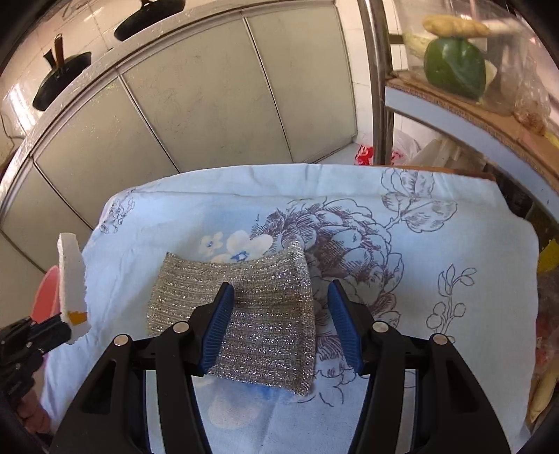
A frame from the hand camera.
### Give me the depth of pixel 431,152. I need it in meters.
about 0.339 meters

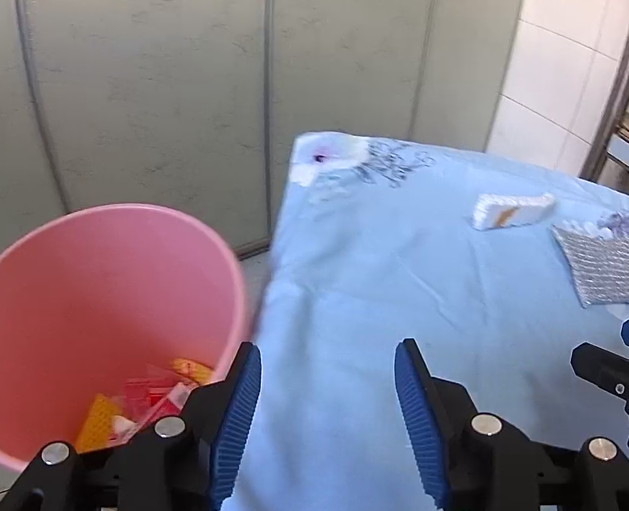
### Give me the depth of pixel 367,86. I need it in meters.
about 0.799 meters

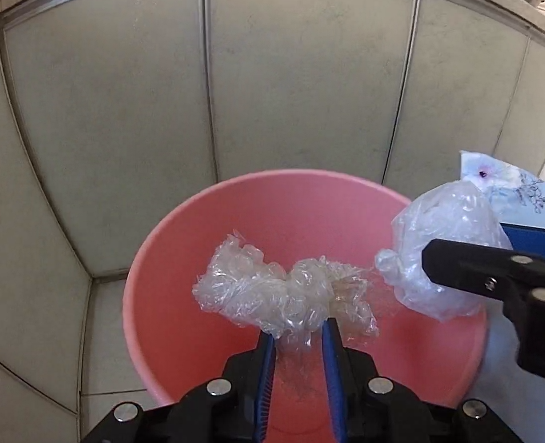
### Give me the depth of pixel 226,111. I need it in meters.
about 0.548 meters

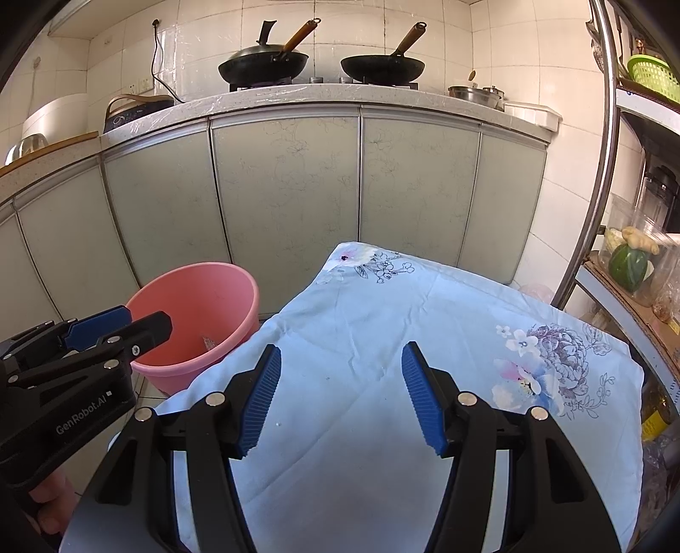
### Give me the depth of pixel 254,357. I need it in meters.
about 0.255 meters

